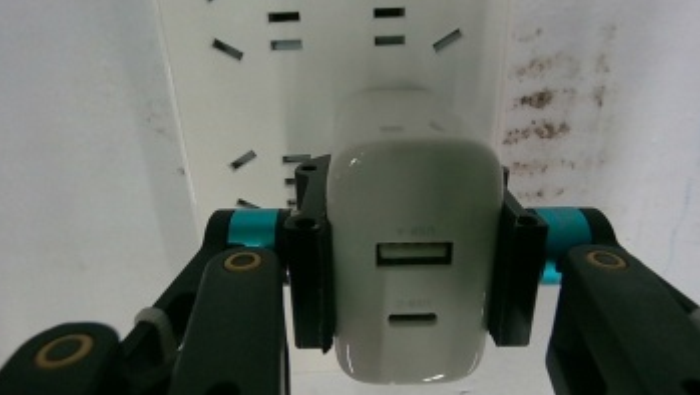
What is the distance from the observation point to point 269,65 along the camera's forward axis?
0.106m

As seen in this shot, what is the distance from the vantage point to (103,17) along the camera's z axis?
126 mm

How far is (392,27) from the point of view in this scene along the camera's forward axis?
104 mm

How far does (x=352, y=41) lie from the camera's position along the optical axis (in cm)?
10.5

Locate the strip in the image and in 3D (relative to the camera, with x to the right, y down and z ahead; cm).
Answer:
[331, 51], at (-0.4, -3.6, 10.6)

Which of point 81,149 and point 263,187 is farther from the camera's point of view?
point 81,149

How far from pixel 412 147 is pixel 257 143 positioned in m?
0.050

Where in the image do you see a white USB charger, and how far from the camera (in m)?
(408, 283), 0.088 m

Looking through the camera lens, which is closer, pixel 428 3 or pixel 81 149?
pixel 428 3

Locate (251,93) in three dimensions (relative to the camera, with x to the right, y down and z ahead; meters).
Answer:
(-0.025, -0.026, 0.109)

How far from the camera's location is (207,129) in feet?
0.368

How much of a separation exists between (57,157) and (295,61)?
0.092m

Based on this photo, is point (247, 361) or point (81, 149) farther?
point (81, 149)

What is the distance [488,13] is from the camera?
103 mm

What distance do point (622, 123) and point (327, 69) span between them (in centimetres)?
10.5

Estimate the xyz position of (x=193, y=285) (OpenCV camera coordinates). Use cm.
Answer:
(-2.8, 1.6, 7.8)

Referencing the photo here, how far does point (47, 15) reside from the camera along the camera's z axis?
4.94 inches

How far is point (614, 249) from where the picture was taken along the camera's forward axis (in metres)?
0.076

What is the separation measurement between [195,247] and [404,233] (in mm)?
99
